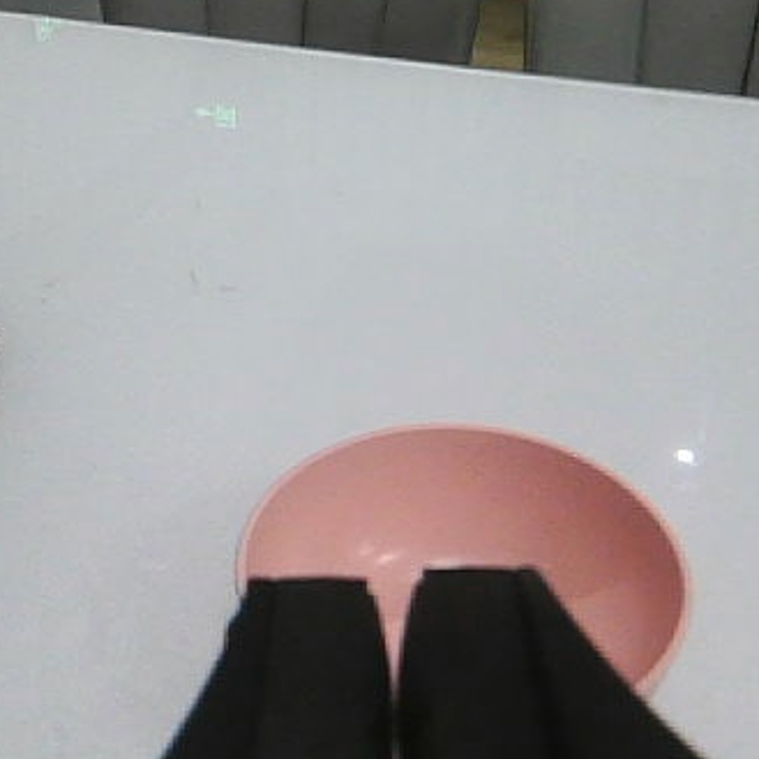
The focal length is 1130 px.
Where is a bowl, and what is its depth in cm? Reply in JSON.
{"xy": [397, 501], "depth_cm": 39.7}
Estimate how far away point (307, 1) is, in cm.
138.2
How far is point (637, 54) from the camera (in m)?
1.236
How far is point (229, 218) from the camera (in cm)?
66.5
